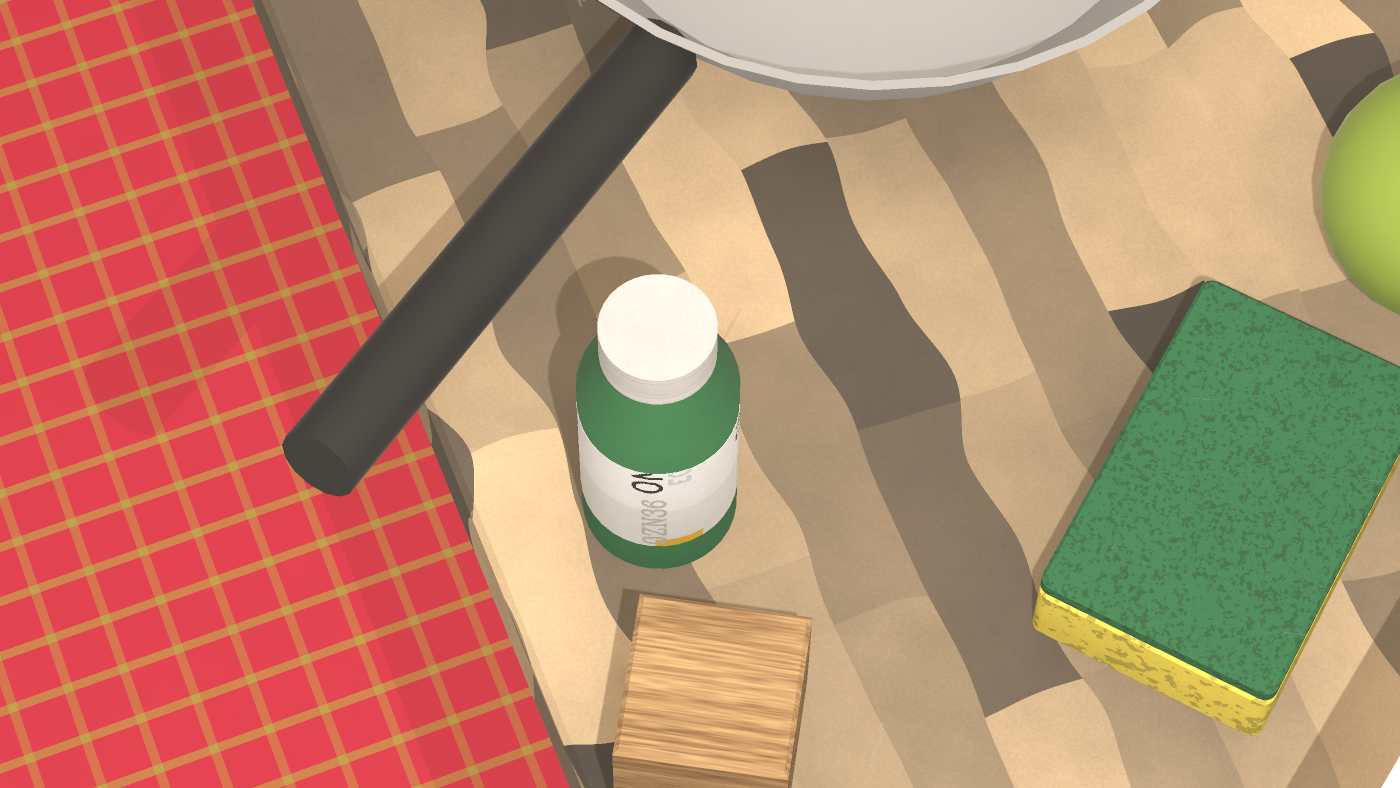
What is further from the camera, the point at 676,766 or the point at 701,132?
the point at 701,132

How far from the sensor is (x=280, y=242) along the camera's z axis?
6.233 feet

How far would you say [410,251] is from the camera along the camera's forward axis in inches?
40.67

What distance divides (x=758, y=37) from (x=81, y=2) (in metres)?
0.976

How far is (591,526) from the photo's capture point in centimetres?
99.1

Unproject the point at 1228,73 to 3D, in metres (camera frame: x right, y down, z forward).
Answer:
(0.153, -0.093, 1.061)

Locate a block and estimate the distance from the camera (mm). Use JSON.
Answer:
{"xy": [711, 697], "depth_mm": 925}

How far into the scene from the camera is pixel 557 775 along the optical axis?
5.801 ft

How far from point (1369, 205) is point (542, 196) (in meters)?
0.222

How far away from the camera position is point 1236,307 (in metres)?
0.990

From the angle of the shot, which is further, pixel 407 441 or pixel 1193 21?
pixel 407 441

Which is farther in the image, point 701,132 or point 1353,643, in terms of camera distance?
point 701,132

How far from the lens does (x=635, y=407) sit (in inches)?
36.12

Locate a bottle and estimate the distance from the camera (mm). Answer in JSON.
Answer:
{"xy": [658, 425], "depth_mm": 920}

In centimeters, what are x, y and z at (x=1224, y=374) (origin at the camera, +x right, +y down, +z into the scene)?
(14.1, -0.5, 98.1)

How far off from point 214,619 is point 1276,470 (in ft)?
3.044

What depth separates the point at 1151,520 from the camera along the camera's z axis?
96.1 cm

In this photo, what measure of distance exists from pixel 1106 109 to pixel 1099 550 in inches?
6.21

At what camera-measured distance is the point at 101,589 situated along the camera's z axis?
1811 mm
